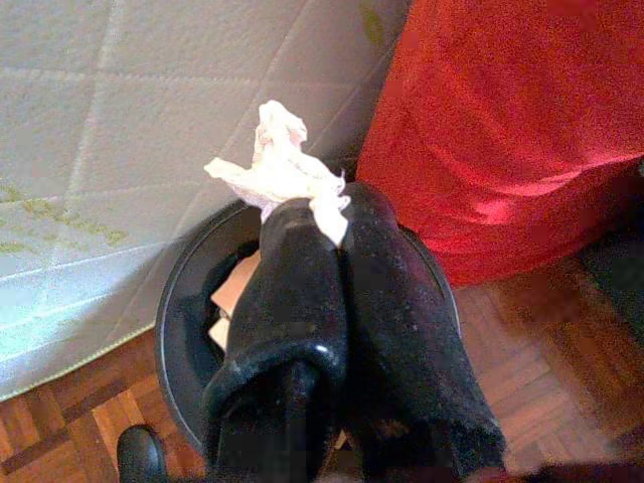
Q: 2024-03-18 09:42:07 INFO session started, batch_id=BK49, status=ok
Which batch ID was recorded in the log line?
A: BK49
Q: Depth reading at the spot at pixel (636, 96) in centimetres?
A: 14.3 centimetres
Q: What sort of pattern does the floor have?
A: Wooden parquet blocks
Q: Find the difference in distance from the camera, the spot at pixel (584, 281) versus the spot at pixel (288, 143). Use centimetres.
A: 55.0 centimetres
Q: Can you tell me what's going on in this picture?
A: Two black gripper fingers hold a crumpled white tissue above a dark round bin, beside a quilted pale surface and a red cloth on a wooden floor.
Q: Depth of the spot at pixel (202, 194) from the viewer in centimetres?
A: 35.6 centimetres
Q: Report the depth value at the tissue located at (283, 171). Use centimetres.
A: 9.6 centimetres
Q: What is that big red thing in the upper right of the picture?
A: A piece of red fabric
